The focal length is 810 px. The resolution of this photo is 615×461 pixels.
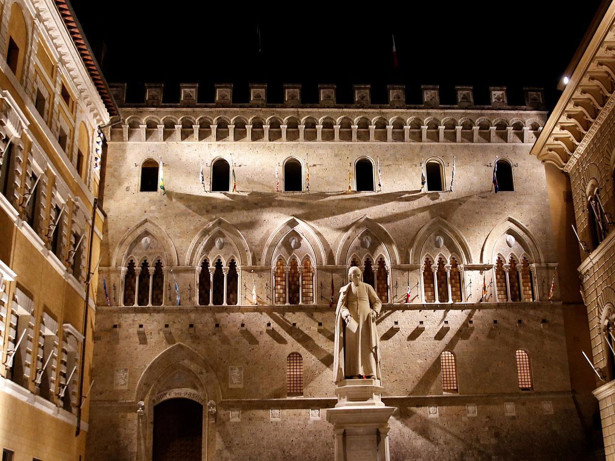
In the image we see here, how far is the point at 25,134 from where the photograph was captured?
918 inches

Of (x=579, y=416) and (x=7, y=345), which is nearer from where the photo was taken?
(x=7, y=345)

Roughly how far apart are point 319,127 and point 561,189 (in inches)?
399

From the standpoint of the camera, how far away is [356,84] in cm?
3366

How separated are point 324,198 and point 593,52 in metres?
11.8

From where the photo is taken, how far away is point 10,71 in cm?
2245

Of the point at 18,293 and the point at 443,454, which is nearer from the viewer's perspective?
the point at 18,293

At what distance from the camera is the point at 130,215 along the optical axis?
3197cm

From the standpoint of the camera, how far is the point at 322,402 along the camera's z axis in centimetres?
2940

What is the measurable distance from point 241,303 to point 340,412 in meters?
16.3

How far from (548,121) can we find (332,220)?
29.3ft

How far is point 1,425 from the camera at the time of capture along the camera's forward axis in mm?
20847

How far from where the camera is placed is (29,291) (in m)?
23.4

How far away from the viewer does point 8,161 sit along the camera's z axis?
74.4 ft

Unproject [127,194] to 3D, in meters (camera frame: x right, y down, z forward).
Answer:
(-7.04, -1.39, 32.35)

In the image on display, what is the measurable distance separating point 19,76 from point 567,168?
1981cm

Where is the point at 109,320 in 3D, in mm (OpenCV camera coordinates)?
(-7365, 3377, 30493)

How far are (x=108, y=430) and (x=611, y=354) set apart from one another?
17.7 m

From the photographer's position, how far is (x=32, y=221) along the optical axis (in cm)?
2440

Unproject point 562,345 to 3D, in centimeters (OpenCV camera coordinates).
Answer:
(974, 439, 3046)
